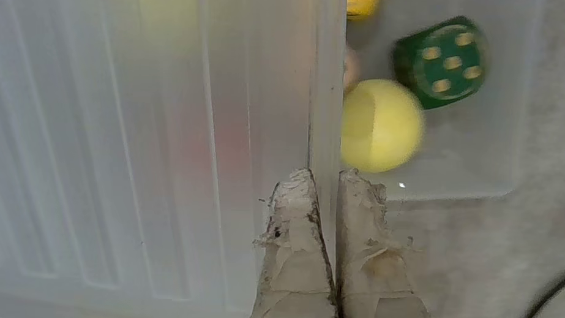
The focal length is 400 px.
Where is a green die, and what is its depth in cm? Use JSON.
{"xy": [440, 67], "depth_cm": 28.0}
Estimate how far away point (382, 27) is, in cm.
30.0
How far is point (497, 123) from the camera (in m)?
0.330
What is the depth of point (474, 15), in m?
0.308
